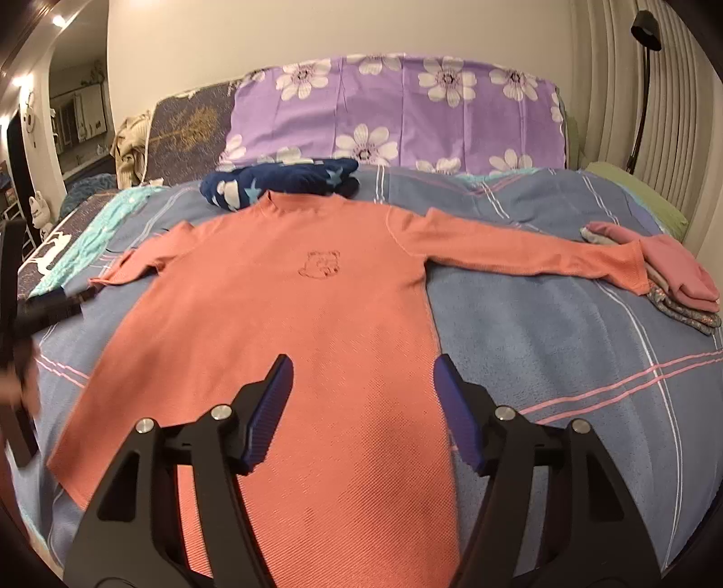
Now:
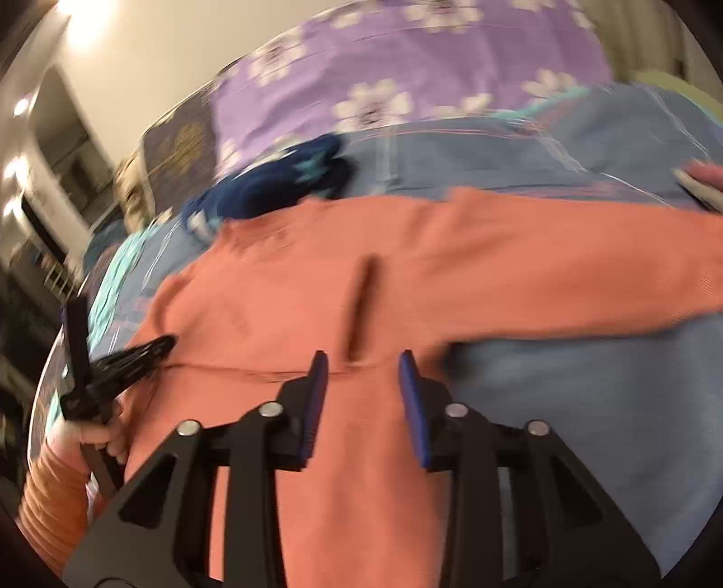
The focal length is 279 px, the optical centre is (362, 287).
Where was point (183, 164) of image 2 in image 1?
[188, 142]
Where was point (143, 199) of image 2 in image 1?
[137, 161]
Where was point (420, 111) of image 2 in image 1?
[402, 160]
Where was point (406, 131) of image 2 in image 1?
[393, 172]
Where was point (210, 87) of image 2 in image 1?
[236, 83]
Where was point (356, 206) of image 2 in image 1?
[369, 206]
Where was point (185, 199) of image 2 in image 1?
[182, 173]
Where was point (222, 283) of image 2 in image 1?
[267, 229]
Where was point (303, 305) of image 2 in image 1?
[340, 245]
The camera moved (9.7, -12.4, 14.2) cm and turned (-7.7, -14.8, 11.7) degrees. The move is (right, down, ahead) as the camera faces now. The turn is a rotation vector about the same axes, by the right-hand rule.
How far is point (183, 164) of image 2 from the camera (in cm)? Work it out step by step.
Match in image 1: (188, 142)
Lens distortion: too large to triangulate
Depth ≈ 92.0 cm
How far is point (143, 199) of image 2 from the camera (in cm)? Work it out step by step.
Match in image 1: (137, 161)
Lens distortion: too large to triangulate
Depth ≈ 102.5 cm
